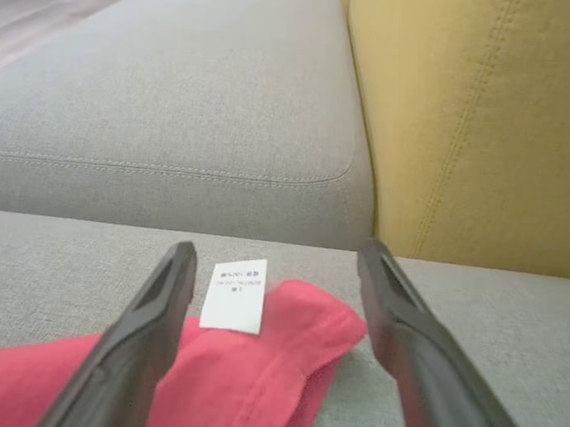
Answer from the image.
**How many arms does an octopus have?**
Eight arms

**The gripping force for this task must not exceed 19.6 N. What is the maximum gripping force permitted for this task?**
The maximum permitted gripping force is 19.6 N.

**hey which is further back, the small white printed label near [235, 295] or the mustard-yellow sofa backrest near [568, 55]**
mustard-yellow sofa backrest

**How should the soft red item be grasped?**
Pinch a raised fold gently

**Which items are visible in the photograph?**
Red fabric, white label, grey and yellow upholstery, gripper fingers

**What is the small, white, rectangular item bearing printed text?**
A printed label

